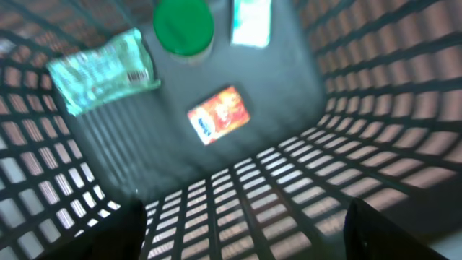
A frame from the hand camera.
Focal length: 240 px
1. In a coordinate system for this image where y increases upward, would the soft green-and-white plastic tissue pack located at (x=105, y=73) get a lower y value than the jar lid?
Yes
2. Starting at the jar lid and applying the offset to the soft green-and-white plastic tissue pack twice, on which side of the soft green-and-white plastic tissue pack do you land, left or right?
Left
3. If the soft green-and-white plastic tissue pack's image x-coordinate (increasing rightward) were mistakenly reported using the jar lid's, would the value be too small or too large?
Too large
